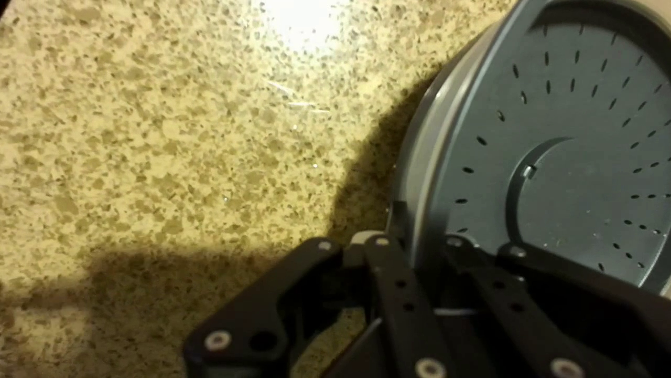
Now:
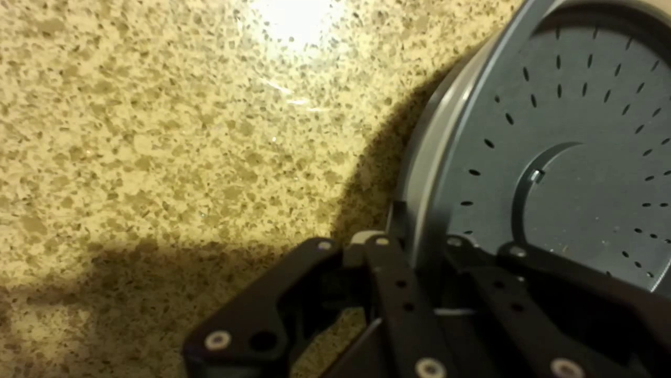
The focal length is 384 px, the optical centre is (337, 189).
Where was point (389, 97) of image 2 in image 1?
[405, 88]
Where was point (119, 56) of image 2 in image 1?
[150, 45]
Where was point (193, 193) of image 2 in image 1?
[217, 178]
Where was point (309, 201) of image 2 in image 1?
[326, 188]
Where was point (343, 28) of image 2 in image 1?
[362, 21]
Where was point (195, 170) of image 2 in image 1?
[219, 155]
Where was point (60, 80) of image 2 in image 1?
[95, 66]
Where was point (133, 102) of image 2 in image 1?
[163, 88]
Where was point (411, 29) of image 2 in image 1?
[427, 23]
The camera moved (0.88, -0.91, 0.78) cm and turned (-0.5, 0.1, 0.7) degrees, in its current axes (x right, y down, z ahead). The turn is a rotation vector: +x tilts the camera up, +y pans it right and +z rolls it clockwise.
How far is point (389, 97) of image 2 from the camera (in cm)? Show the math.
Match in image 1: (405, 88)
Lens distortion: small
Without the rotation = (405, 88) rotated by (0.5, -0.1, -0.7) degrees = (403, 84)
Parallax in x = 403 - 389 = 14 px
Pixels from centre = 403 - 337 = 66 px
Depth = (focal length * move right - pixels from centre * move ahead) / parallax = (384 * 0.88 - 66 * 0.78) / 14 = (337.92 - 51.48) / 14 = 286.44 / 14 = 20.5 cm
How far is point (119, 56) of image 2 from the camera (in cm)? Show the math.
Match in image 1: (150, 45)
Lens distortion: small
Without the rotation = (150, 45) rotated by (0.5, -0.1, -0.7) degrees = (147, 43)
Parallax in x = 147 - 119 = 28 px
Pixels from centre = 147 - 337 = -190 px
Depth = (focal length * move right - pixels from centre * move ahead) / parallax = (384 * 0.88 - (-190) * 0.78) / 28 = (337.92 - (-148.2)) / 28 = 486.12 / 28 = 17.4 cm
